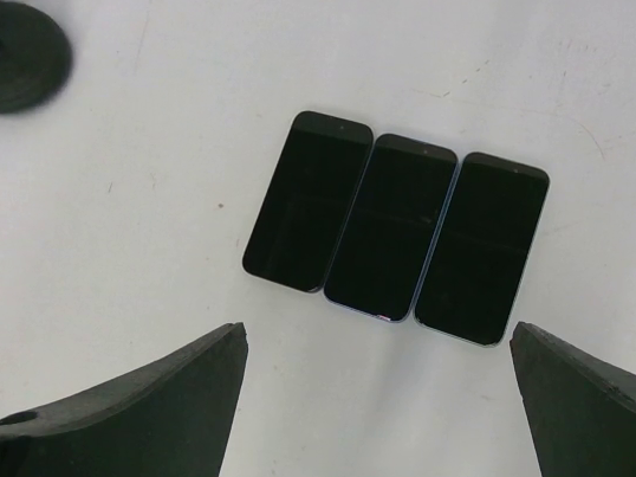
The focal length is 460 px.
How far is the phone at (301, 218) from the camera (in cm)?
38.7
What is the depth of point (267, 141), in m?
0.400
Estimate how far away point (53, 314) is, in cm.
38.9
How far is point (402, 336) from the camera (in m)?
0.359
